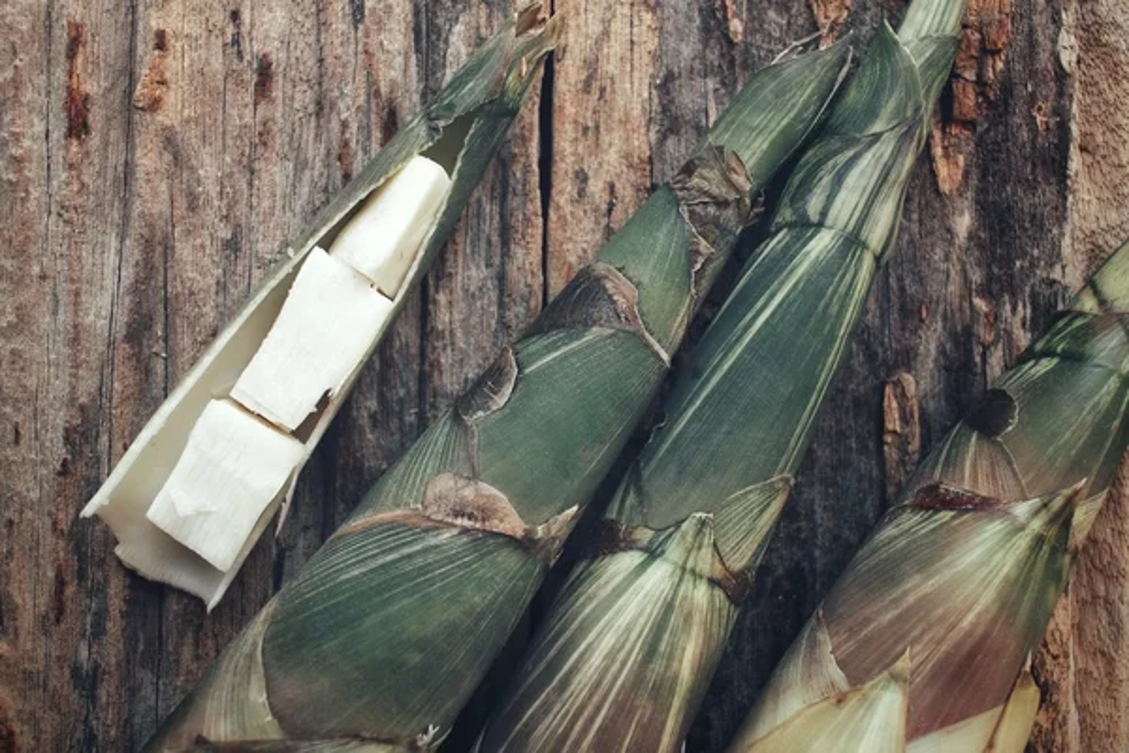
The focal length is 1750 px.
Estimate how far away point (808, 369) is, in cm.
49.0
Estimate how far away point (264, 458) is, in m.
0.482
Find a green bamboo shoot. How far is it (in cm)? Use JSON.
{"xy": [501, 471], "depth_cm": 47.3}
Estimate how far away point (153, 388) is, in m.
0.519
